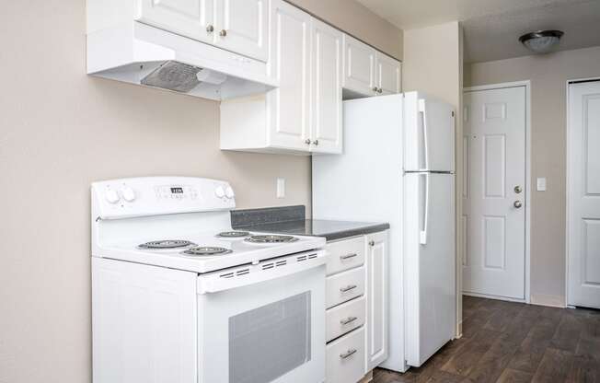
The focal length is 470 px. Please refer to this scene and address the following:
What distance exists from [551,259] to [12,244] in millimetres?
4365

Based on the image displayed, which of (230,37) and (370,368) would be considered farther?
(370,368)

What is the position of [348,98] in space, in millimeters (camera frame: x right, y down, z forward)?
(344, -658, 3311)

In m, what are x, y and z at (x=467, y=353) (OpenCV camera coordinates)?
(1.12, 1.08, 3.11)

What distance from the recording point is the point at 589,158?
4188 millimetres

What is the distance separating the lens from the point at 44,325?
1.65m

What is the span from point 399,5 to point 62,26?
226 cm

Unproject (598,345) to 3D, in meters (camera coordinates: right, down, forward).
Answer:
(2.08, 1.08, 3.24)

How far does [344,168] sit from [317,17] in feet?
3.03

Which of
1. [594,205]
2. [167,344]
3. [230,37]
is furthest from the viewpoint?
[594,205]

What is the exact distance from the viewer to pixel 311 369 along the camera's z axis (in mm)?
2014

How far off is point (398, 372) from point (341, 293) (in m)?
0.84

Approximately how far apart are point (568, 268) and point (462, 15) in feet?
8.32

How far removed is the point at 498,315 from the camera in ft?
13.2

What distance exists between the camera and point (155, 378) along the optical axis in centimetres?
156

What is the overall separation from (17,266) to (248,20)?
137 cm

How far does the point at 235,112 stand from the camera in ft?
7.76

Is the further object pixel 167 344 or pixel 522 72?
pixel 522 72

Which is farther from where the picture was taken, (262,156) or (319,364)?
(262,156)

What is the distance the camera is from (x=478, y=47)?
415cm

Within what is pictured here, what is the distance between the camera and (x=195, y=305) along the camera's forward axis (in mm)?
1442

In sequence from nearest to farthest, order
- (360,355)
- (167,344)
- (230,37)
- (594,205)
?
(167,344)
(230,37)
(360,355)
(594,205)

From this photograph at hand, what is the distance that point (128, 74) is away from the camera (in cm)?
183
